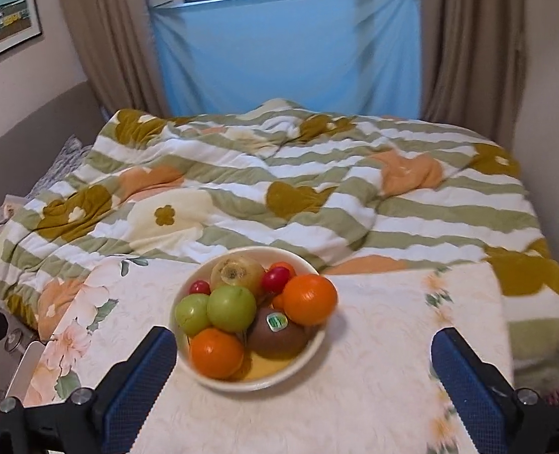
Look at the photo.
> How far from the camera would you say the cream bowl at (x=301, y=363) is?
288 millimetres
> If you measured straight from the cream bowl at (x=301, y=363) to the sticker at (x=277, y=321) with a ruler, what would you get?
51 millimetres
> Between the striped floral quilt at (x=301, y=193) and the floral cloth at (x=326, y=442), which is at greater depth?
the striped floral quilt
> Given the spot at pixel (x=427, y=177) and the yellow pear at (x=238, y=272), return the one farther from the camera.
the spot at pixel (x=427, y=177)
> Depth estimate for the sticker at (x=277, y=321), please.
312 millimetres
> What's the distance to the spot at pixel (x=434, y=128) from the camera position?
1080 millimetres
> Pick the farther one: the spot at pixel (x=288, y=131) or the spot at pixel (x=109, y=104).
the spot at pixel (x=109, y=104)
> Estimate the distance between the camera and the spot at pixel (x=241, y=392).
303 millimetres
